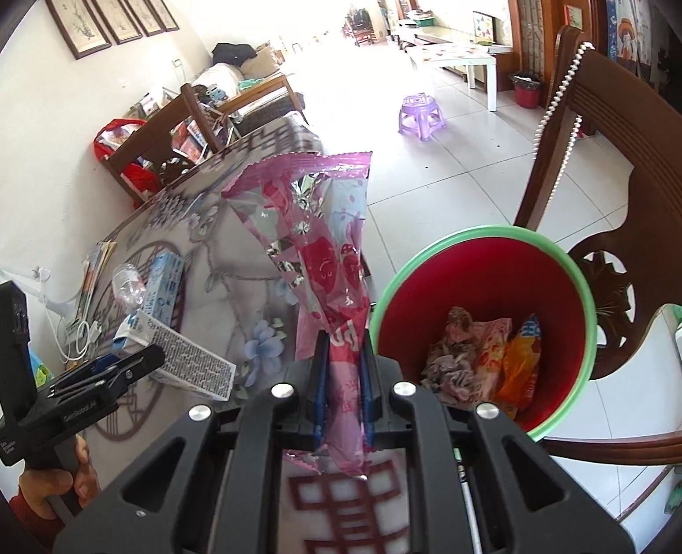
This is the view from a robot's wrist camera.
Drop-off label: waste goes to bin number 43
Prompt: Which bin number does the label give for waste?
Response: Bin number 43

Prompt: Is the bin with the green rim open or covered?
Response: It is open at the top, with no lid on it.

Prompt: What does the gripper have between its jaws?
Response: It is holding a shiny pink plastic wrapper with printed pictures on it.

Prompt: The orange packet at pixel (519, 367): less than 40 cm from camera? (Y/N)
Response: Y.

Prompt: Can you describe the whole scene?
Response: This is a bright room with a white tiled floor, a table with a patterned cover on the left and carved wooden chairs around it. A black gripper is in the foreground, next to a red bin with some trash inside. Further back there are a purple stool, a small white table and framed pictures on the wall.

